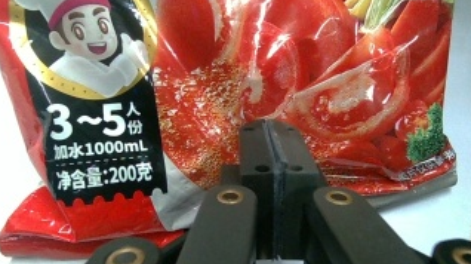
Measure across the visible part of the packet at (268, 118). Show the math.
Real span ≈ 13.7 cm
Opposite edges: (18, 118), (442, 118)
Apparent span = 442 - 18 = 424 px
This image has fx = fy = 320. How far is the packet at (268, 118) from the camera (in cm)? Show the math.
Distance = focal length * real span / apparent span = 320 * 13.7 / 424 = 10.3 cm
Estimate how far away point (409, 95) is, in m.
0.117
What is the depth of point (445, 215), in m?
0.126
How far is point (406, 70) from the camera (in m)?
0.116
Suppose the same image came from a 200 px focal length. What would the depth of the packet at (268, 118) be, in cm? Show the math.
Distance = focal length * real span / apparent span = 200 * 13.7 / 424 = 6.5 cm
